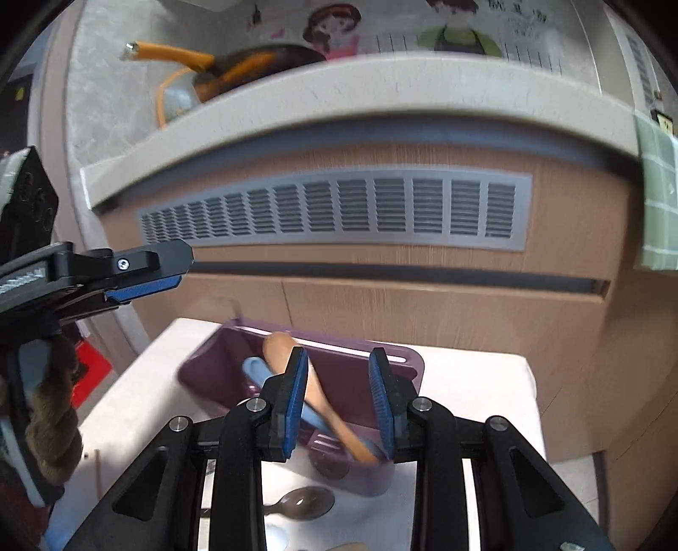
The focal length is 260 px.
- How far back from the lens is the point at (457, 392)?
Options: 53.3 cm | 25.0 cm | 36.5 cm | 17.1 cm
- 25.0 cm
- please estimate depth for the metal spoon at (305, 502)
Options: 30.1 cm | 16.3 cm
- 16.3 cm
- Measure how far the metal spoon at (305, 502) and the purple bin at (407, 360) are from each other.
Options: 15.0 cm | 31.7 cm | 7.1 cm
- 15.0 cm
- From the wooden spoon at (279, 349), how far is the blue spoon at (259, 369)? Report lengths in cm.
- 2.2 cm
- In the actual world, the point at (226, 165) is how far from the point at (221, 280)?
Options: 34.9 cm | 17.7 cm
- 17.7 cm
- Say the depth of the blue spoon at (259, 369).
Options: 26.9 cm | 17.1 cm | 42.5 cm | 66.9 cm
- 17.1 cm
